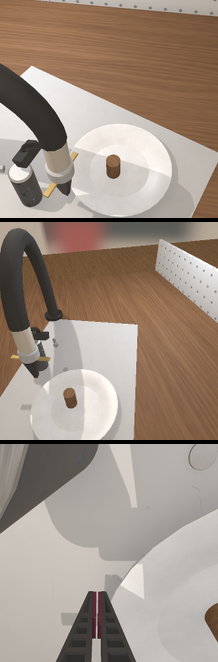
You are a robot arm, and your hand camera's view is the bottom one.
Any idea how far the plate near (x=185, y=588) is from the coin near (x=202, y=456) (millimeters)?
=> around 108 mm
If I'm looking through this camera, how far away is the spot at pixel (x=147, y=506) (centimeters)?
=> around 14.9 cm
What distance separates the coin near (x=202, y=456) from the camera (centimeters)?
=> around 13.2 cm
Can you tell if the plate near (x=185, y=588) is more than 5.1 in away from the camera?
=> yes
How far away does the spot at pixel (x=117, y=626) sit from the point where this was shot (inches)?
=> around 3.4 in
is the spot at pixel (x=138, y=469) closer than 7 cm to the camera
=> no
